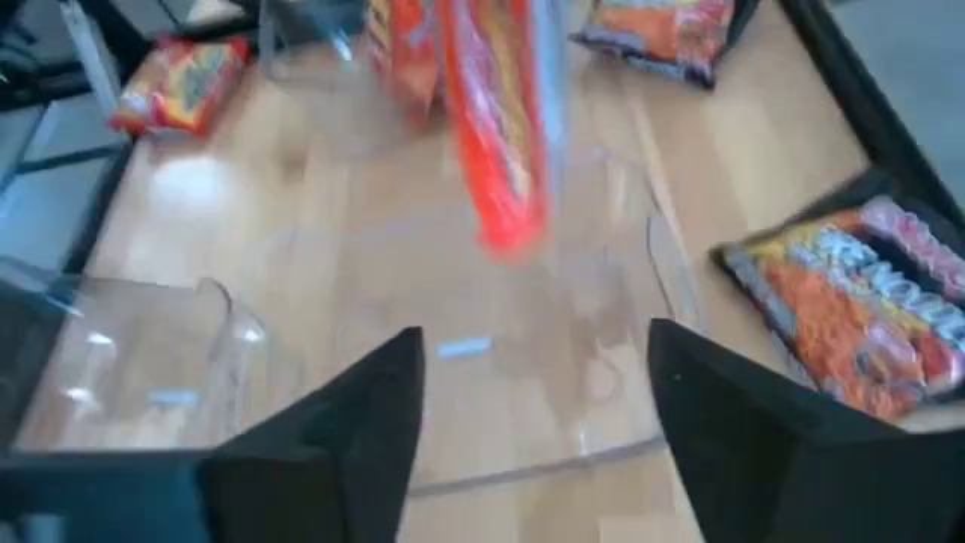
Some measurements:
Give the lateral move that would center the gripper on the dark brown Maruchan noodle packet at (849, 276). [mm]
For the dark brown Maruchan noodle packet at (849, 276): 214 millimetres right.
After a 100 millimetres push forward along its pointing axis, is the end effector still shy of the dark brown Maruchan noodle packet at (849, 276)?
yes
